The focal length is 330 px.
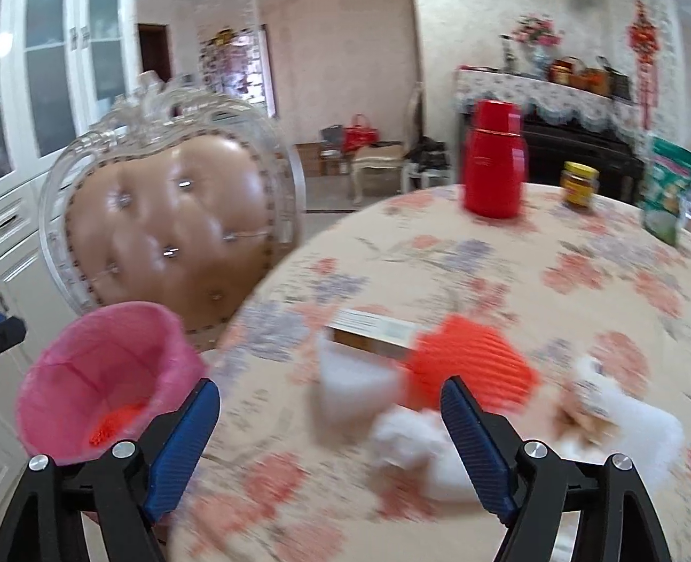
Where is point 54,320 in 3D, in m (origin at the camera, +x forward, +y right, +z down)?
(0.987, -1.239, 0.150)

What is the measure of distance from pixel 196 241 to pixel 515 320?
526 mm

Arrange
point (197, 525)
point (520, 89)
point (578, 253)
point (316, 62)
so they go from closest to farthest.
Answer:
point (197, 525) < point (578, 253) < point (520, 89) < point (316, 62)

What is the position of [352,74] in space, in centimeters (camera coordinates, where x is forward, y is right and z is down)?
(339.3, 11.2, -248.1)

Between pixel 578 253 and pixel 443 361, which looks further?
pixel 578 253

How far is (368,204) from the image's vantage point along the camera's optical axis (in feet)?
9.868

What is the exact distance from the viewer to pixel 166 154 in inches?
20.16

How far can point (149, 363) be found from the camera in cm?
39.7

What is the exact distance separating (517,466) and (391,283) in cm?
36.8

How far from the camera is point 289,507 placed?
19.2 centimetres

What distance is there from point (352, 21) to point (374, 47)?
17.64 inches

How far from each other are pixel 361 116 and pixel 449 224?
11.848 feet

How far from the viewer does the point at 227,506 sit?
18.9 cm

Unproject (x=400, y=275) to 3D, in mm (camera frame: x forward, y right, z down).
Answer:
(448, 75, -8)

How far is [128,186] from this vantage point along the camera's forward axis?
1.596 feet

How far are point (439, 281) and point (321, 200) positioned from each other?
2.939 meters

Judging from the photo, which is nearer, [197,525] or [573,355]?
[197,525]

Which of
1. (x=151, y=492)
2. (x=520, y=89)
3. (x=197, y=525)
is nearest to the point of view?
(x=151, y=492)

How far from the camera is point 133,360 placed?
388 mm

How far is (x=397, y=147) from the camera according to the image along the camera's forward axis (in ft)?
9.712

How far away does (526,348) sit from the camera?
1.023 feet

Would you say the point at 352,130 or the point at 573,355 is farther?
the point at 352,130
